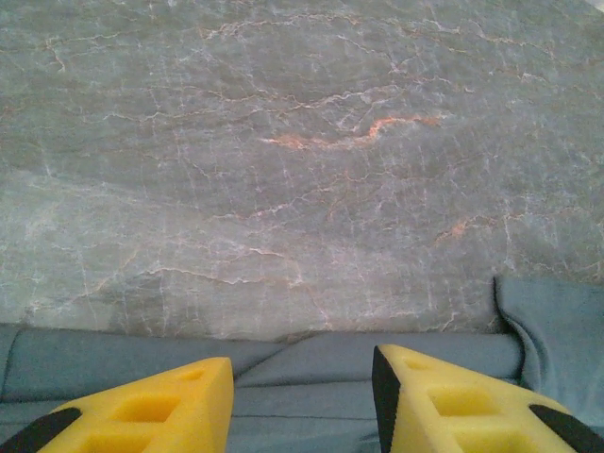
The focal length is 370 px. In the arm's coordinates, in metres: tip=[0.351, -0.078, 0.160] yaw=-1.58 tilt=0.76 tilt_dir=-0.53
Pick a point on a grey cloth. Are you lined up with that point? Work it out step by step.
Grey cloth: at (557, 316)
Going straight down, the gripper lands at: (201, 327)
Offset right in the picture ≈ 0.330 m
Offset up in the picture ≈ -0.002 m
Picture right, in the arm's axes = (cos(yaw), sin(yaw)) = (cos(-1.58), sin(-1.58)) = (-0.009, -1.000)
Picture up, in the arm's axes = (-sin(yaw), cos(yaw)) = (1.000, -0.009)
Move = offset right · picture right + offset up · picture up = 0.330 · (-0.009, -1.000) + (-0.002) · (1.000, -0.009) = (-0.005, -0.330) m
Goal = tip + move = (0.351, -0.078) + (-0.005, -0.330) = (0.346, -0.408) m
Length of the move = √((-0.005)² + (-0.330)²) = 0.330 m
Lined up (within 0.02 m)? 0.330 ≥ 0.02, so no
